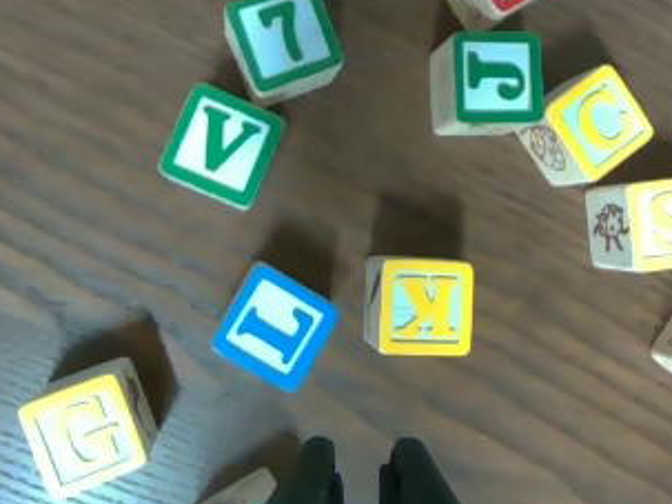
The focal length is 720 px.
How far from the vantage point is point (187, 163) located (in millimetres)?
218

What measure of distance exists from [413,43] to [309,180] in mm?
63

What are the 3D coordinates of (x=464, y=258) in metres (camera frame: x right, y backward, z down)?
(0.047, -0.262, 0.002)

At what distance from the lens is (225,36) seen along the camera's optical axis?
0.813 feet

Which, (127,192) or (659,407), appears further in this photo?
(659,407)

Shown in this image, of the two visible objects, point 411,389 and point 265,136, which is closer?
point 265,136

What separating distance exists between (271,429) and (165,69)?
129 millimetres

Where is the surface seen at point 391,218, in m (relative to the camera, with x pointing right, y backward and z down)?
(0.020, -0.258, -0.012)

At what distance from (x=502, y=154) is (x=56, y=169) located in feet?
0.512

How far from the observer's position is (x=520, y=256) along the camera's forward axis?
265 millimetres

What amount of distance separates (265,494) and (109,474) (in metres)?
0.049

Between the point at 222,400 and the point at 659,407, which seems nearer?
the point at 222,400

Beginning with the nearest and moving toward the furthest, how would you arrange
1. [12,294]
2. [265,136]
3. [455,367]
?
[265,136] < [12,294] < [455,367]

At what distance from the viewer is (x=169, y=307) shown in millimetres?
249

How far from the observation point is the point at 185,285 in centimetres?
24.9

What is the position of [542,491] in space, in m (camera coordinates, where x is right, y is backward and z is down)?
(0.077, -0.269, 0.089)

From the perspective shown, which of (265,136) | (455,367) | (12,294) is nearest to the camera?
(265,136)

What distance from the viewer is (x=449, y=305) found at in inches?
9.08

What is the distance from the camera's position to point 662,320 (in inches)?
10.76

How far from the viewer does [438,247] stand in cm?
26.0

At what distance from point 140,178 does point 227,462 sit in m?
0.102

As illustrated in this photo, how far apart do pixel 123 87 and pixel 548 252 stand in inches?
6.40

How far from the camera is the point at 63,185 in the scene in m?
0.243
